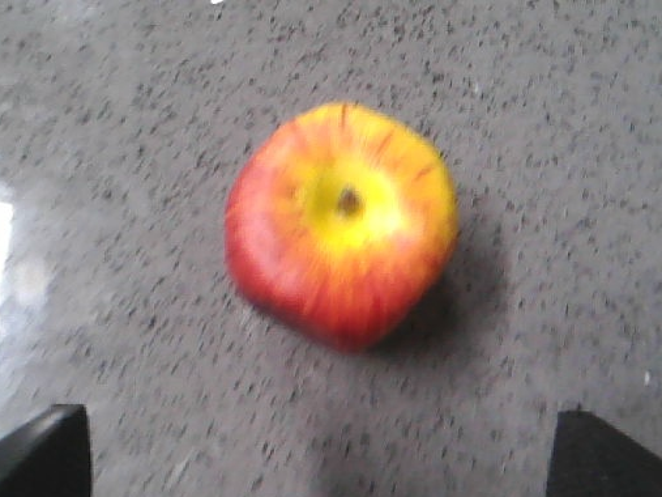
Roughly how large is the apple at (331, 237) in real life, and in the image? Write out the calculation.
True size ≈ 6.3 cm
Edge pixels: (283, 321), (398, 122)
Size in pixels = √((398 - 283)² + (321 - 122)²) = 230 px
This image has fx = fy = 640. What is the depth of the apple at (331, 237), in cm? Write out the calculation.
Distance from the camera = focal length × true size / size in pixels = 640 × 6.3 / 230 = 17.5 cm
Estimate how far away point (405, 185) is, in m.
0.172
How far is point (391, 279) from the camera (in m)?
0.170
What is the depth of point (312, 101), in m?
0.246
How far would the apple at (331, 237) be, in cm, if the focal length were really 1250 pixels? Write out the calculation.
Distance from the camera = focal length × true size / size in pixels = 1250 × 6.3 / 230 = 34.2 cm
